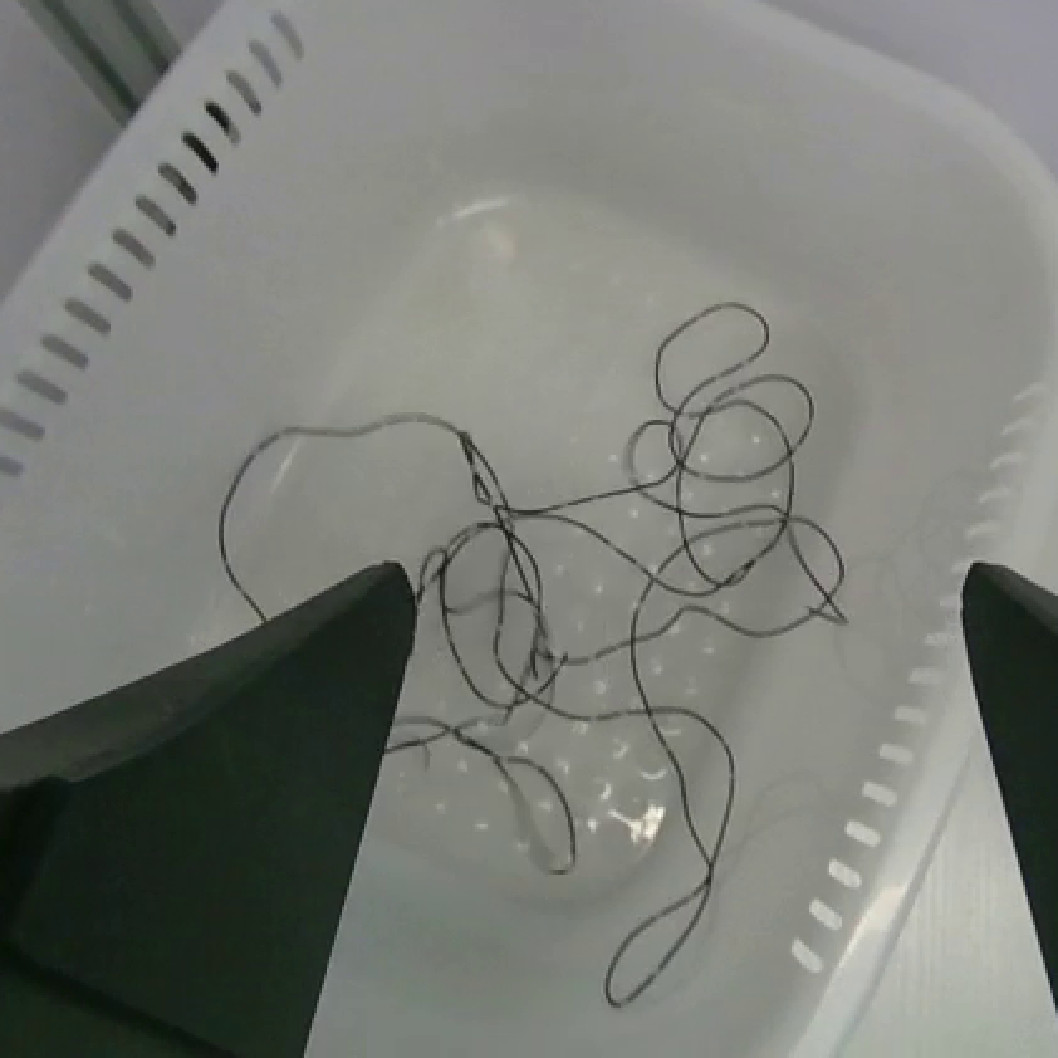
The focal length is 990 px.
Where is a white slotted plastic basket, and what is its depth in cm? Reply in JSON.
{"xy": [1003, 229], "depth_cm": 32.1}
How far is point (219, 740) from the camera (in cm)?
9.3
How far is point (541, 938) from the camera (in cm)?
38.0
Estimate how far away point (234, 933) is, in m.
0.096
